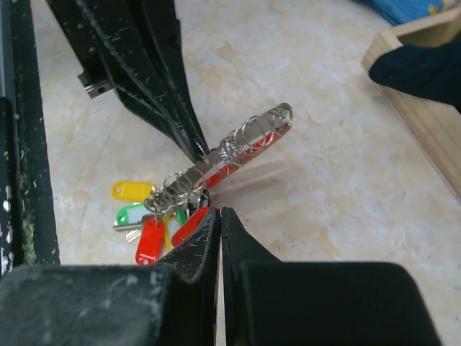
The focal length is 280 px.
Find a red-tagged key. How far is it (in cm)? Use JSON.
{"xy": [153, 236], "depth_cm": 26.9}
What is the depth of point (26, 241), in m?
0.293
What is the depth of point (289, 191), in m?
0.303
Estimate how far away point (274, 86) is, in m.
0.358
